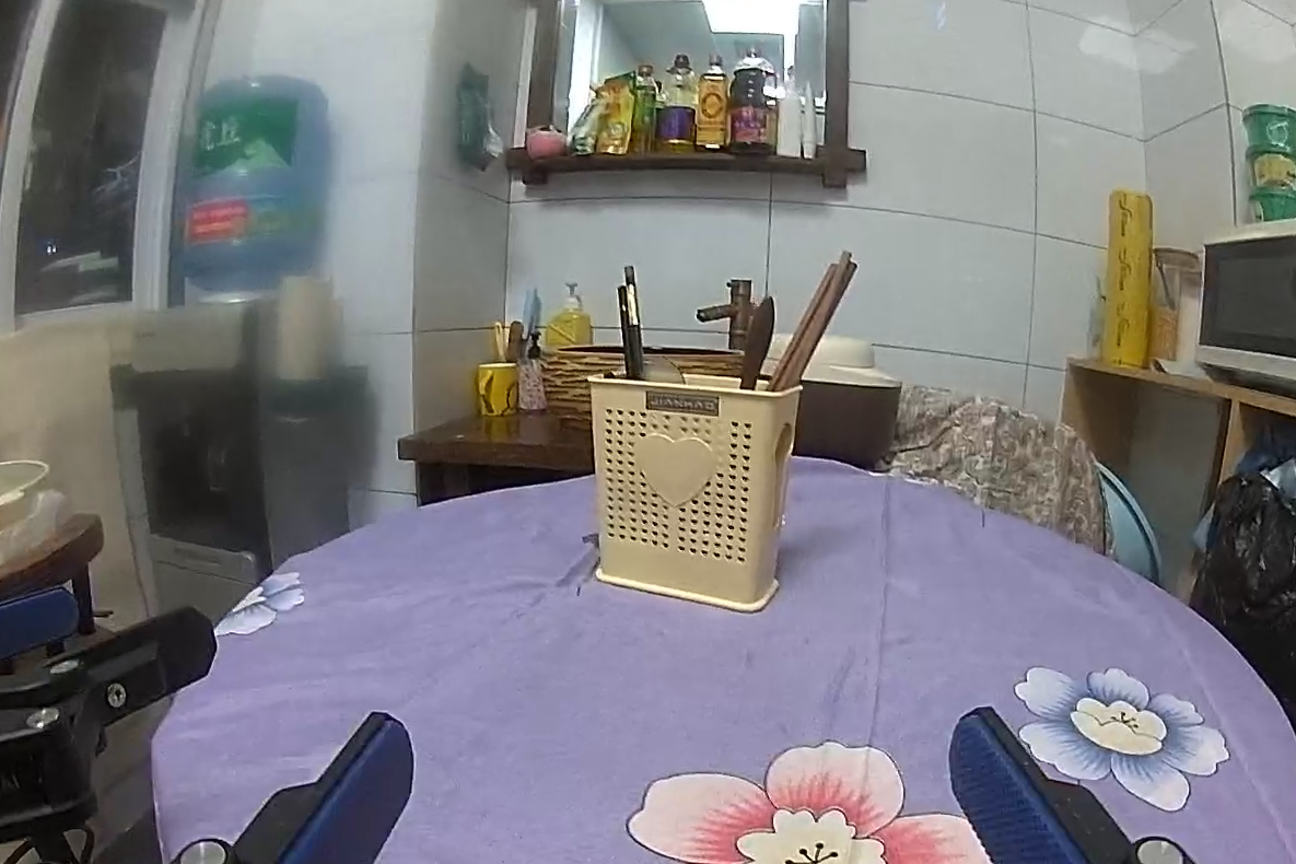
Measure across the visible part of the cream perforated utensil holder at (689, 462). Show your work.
Actual size ≈ 13.4 cm
Edge pixels: (597, 478), (784, 500)
Apparent size = √((784 − 597)² + (500 − 478)²) = 188 px
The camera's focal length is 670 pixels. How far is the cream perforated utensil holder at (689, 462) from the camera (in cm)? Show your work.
Distance = focal length × actual size / apparent size = 670 × 13.4 / 188 = 47.8 cm
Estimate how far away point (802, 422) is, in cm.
94.9
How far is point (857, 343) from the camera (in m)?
0.93
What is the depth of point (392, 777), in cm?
9.8
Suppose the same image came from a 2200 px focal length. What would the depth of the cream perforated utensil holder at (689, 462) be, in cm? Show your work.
Distance = focal length × actual size / apparent size = 2200 × 13.4 / 188 = 156.8 cm
